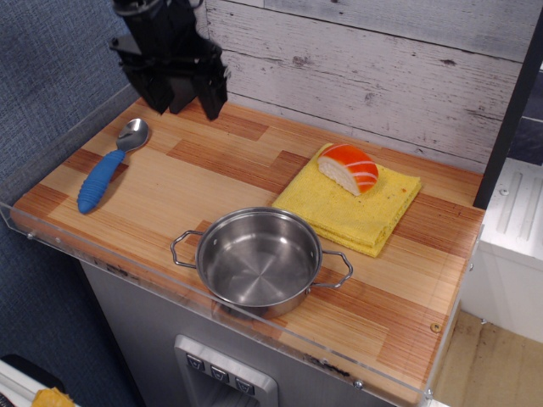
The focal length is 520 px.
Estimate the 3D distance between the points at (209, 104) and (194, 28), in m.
0.06
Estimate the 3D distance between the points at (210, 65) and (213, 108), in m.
0.04
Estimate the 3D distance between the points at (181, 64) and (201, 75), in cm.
2.8
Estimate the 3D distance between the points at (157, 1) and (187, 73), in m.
0.07
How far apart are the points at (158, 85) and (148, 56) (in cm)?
5.0
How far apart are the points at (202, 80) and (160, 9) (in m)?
0.06
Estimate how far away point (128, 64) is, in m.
0.42
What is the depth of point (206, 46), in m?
0.39
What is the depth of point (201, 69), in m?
0.40
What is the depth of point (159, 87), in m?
0.45
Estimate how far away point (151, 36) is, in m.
0.38
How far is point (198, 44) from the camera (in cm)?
39.2
